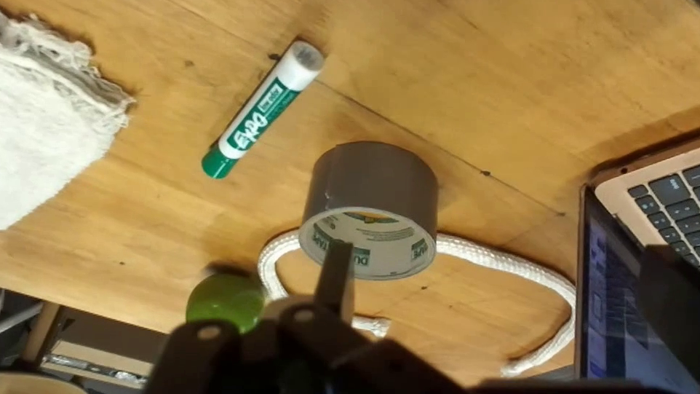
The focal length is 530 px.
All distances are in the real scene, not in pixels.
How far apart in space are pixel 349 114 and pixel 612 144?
147mm

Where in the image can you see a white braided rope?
(496, 259)

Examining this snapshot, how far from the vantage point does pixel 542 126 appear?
28.1cm

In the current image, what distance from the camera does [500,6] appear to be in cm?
22.6

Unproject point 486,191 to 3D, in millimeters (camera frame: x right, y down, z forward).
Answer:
(88, -3, 335)

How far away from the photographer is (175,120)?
1.054ft

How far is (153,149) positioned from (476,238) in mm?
225

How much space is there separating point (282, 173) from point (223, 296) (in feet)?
0.490

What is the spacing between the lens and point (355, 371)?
90 millimetres

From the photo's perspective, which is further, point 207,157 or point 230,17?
point 207,157

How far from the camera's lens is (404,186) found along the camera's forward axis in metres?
0.301

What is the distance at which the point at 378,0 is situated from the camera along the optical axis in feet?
0.766

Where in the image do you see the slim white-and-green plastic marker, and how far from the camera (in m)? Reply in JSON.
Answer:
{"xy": [260, 111], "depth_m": 0.278}

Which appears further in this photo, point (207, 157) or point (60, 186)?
point (60, 186)

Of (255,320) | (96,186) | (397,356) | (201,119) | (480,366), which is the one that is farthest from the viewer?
(480,366)

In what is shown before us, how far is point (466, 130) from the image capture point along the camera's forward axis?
0.292 m

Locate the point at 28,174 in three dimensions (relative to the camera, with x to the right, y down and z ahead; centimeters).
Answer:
(-20.1, -1.4, 35.5)

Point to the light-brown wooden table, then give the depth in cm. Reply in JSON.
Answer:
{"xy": [511, 32], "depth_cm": 23.6}

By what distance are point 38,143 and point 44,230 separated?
0.164m

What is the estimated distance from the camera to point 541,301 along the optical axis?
452mm
